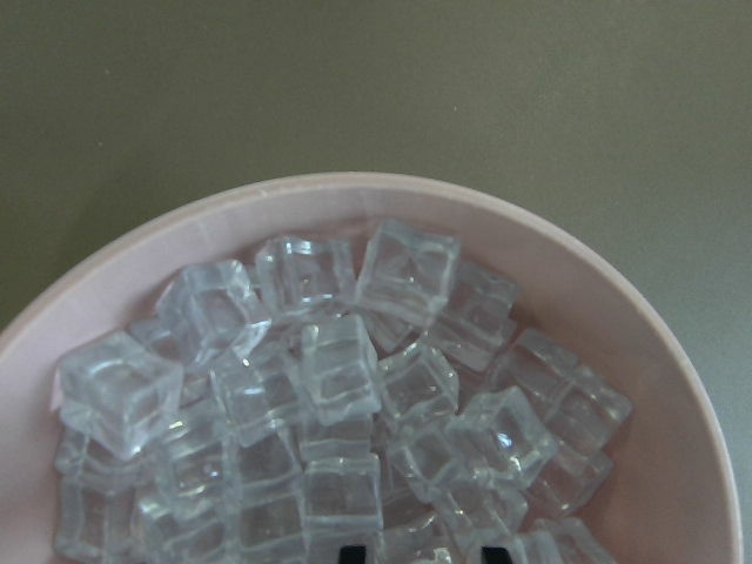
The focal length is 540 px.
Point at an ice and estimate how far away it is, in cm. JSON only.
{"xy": [121, 390], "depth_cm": 14.1}
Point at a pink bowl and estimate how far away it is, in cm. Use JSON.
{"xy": [666, 505], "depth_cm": 16.1}
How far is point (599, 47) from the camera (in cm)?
24.9
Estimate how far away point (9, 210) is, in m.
0.20
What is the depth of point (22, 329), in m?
0.11
